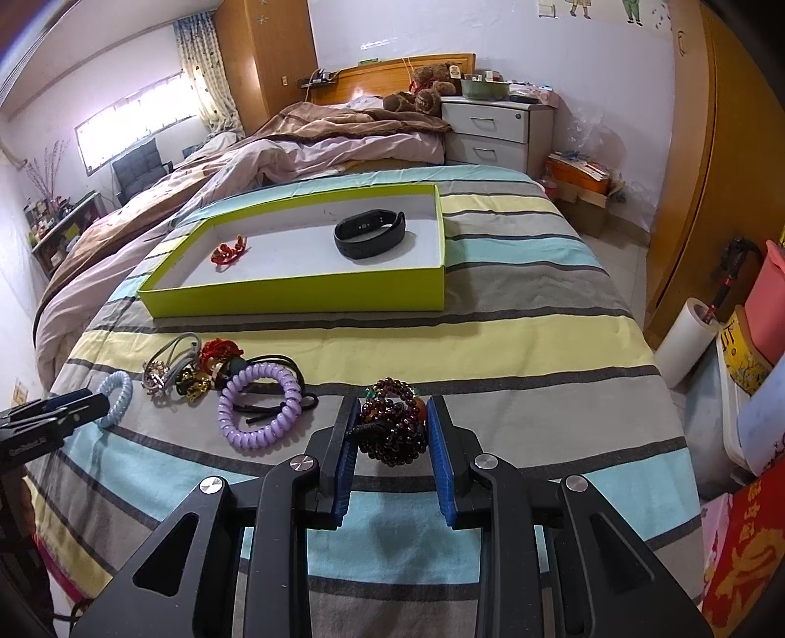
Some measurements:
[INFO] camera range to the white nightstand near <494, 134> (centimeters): 97.5
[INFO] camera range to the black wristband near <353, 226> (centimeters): 26.6
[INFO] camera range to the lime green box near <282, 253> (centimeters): 27.2
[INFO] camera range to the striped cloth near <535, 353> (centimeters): 16.2
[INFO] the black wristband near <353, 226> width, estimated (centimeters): 6.2
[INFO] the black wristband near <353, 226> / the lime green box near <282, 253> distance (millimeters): 73
